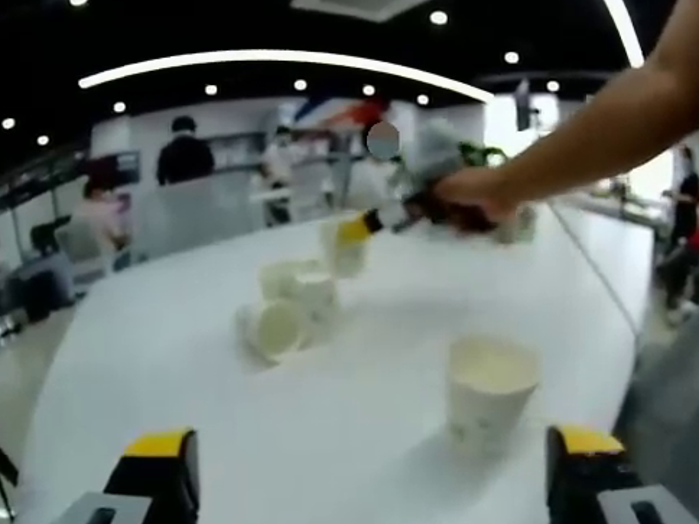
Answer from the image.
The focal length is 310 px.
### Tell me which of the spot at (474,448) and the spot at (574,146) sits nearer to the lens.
the spot at (474,448)

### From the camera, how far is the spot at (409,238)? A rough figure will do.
about 88 centimeters

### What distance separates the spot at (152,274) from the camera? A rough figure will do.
about 79 centimeters

